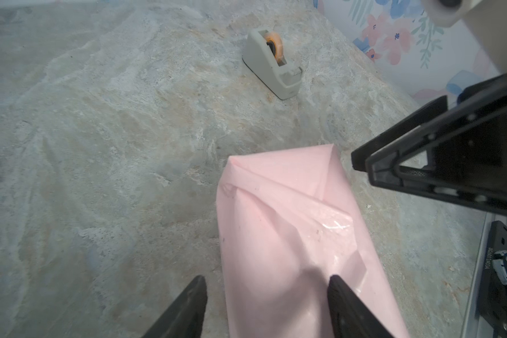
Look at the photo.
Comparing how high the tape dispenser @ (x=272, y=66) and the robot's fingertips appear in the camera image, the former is higher.
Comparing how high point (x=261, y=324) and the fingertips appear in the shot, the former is lower.
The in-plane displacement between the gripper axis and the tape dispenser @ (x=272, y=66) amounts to 1.0 cm right and 9.6 cm up.
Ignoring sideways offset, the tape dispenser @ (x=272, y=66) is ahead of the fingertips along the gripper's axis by 31.1 cm.
